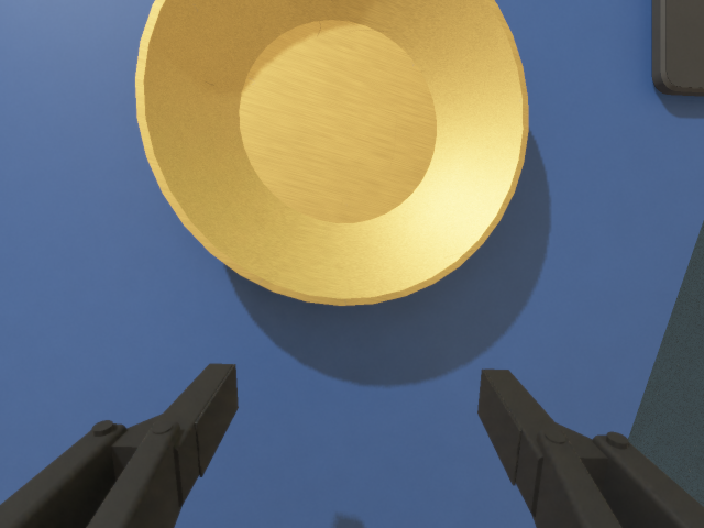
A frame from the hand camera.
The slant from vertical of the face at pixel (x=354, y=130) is 90°.
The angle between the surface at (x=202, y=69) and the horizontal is 35°.
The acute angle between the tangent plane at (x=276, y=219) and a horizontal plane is 25°.
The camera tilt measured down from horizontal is 78°.
